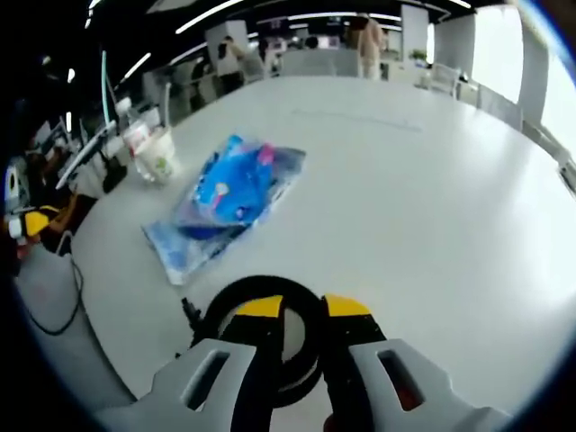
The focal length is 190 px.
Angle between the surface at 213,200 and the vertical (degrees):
26 degrees
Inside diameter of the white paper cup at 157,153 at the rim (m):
0.060 m
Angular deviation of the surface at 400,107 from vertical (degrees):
90 degrees
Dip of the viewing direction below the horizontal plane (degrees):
50 degrees
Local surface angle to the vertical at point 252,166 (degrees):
80 degrees
